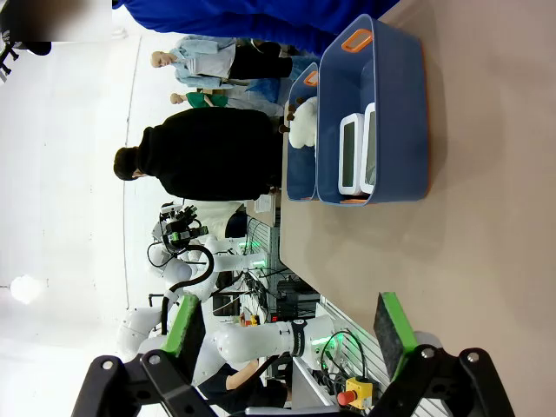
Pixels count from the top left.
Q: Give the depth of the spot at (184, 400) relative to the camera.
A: around 0.08 m
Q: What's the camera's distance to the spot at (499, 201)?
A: around 0.28 m
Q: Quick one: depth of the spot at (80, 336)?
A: around 3.80 m
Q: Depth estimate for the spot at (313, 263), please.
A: around 0.84 m
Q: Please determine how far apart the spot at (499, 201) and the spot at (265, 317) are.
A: around 2.11 m
